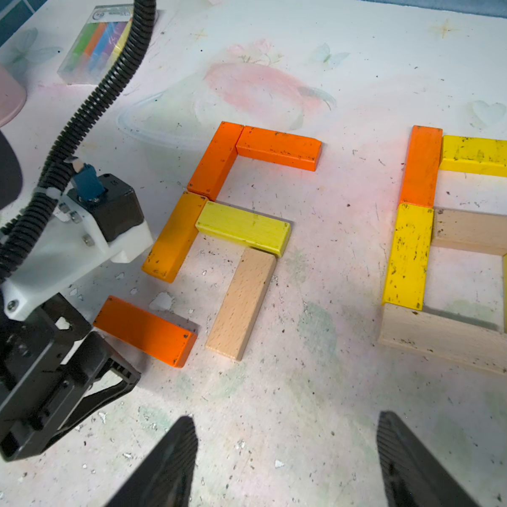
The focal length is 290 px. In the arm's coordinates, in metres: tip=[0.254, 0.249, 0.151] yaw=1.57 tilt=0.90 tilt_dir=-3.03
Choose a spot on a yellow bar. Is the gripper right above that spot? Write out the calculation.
Yellow bar: at (403, 293)
Going straight down, the gripper lands at: (304, 412)
Error right in the picture ≈ 0.083 m
Error up in the picture ≈ 0.082 m
Picture right, in the arm's axes = (cos(yaw), sin(yaw)) = (cos(1.57), sin(1.57)) = (0.001, 1.000)
Picture up, in the arm's axes = (-sin(yaw), cos(yaw)) = (-1.000, 0.001)
Move = error right · picture right + error up · picture up = 0.083 · (0.001, 1.000) + 0.082 · (-1.000, 0.001) = (-0.082, 0.083) m
Target = tip + move = (0.254, 0.249) + (-0.082, 0.083) = (0.172, 0.332) m
Distance to move = √((-0.082)² + 0.083²) = 0.117 m
Lined up (within 0.02 m)? 0.117 ≥ 0.02, so no
